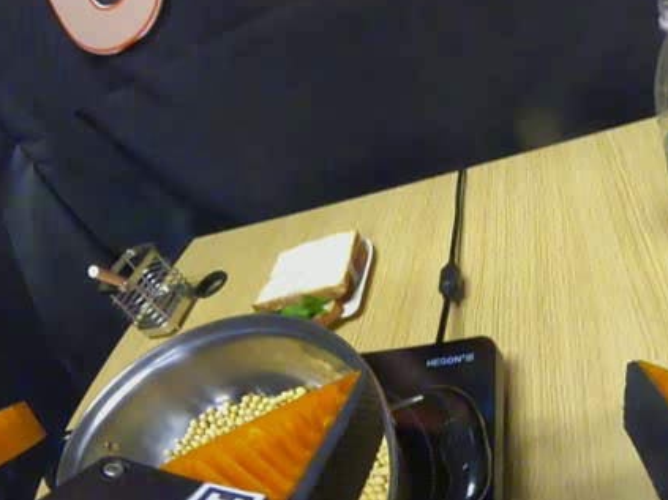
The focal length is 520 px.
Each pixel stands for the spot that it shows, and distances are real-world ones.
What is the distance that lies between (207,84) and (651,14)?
1.847 ft

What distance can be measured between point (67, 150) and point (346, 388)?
2.607ft

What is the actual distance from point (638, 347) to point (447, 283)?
6.58 inches

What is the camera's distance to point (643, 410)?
12.0 cm

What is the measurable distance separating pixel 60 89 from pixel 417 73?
575 mm

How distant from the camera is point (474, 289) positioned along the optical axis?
0.410m

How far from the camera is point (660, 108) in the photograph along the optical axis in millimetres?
237

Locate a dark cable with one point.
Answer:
[454,240]

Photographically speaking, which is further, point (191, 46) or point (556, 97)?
point (191, 46)

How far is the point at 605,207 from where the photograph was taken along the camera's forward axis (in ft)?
1.293

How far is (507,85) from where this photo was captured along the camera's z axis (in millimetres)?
535

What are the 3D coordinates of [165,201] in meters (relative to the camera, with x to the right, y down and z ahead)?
(-0.282, -0.077, 0.800)

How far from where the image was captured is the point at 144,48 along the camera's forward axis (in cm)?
60.3

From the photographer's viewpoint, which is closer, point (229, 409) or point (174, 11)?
point (229, 409)

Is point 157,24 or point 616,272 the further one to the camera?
point 157,24

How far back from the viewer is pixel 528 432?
0.281 m

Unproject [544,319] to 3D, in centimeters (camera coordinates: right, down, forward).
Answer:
(14.9, 6.2, 34.5)

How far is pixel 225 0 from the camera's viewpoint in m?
0.536
